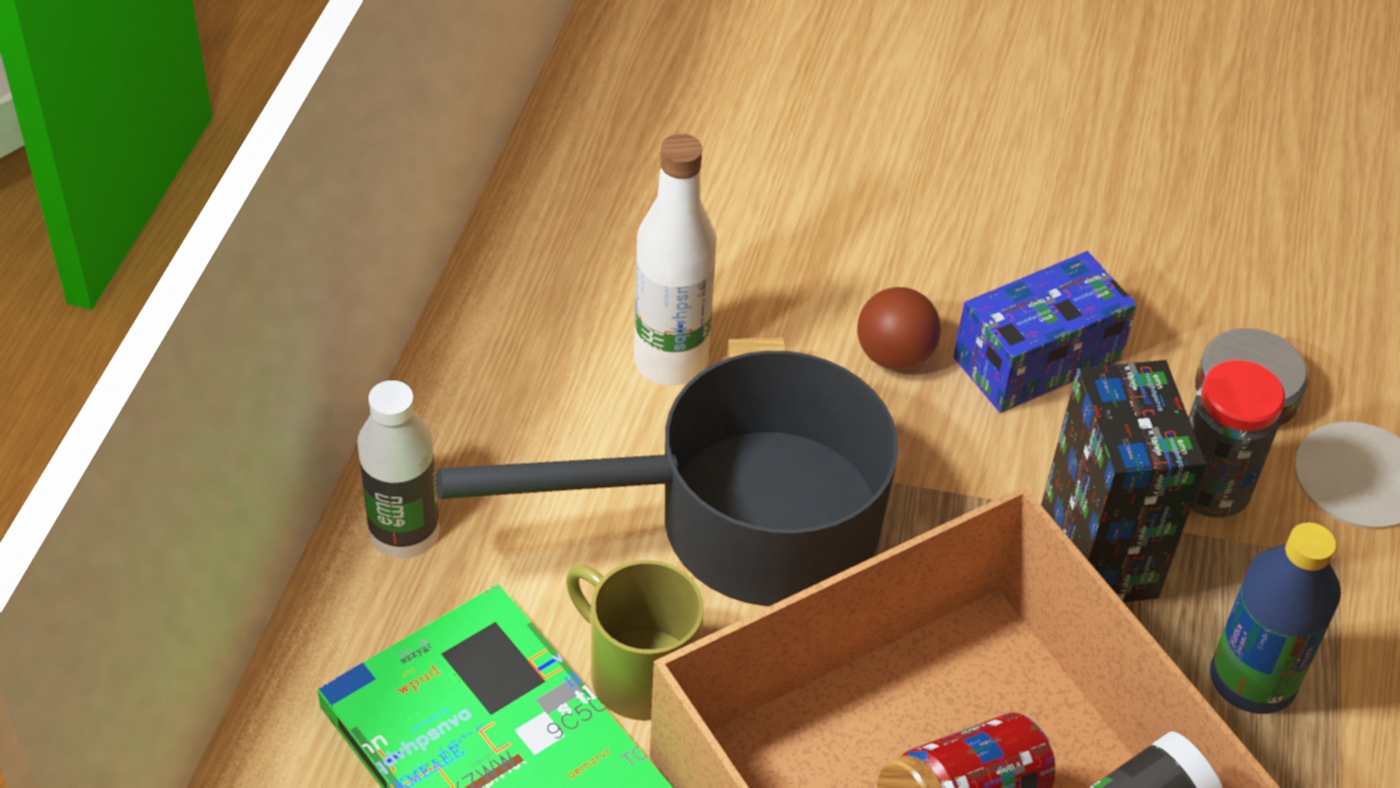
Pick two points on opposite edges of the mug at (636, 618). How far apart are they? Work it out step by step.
Actual size ≈ 11.2 cm
Endpoints: (632, 561), (643, 720)
Size in pixels = √((643 − 632)² + (720 − 561)²) = 159 px
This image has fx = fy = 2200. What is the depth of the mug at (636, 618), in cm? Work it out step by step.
Depth = focal length × actual size / size in pixels = 2200 × 11.2 / 159 = 155.0 cm
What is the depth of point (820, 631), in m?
1.523
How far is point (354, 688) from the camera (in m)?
1.526
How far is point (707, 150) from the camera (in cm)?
192.1
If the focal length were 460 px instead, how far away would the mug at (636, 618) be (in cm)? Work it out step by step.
Depth = focal length × actual size / size in pixels = 460 × 11.2 / 159 = 32.4 cm
